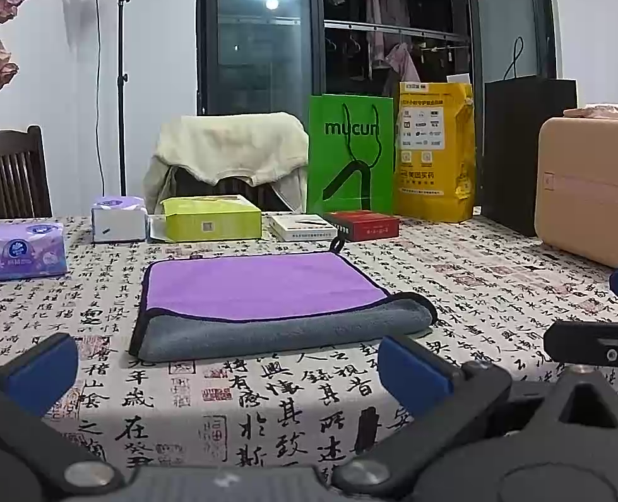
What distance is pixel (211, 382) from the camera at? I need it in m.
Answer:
Close to 0.4 metres.
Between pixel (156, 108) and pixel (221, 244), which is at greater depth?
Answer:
Pixel (156, 108) is farther.
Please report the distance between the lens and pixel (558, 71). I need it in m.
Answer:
It's 2.7 metres away.
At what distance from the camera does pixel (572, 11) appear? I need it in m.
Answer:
Looks like 2.6 metres.
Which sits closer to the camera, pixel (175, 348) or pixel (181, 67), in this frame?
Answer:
I'd say pixel (175, 348).
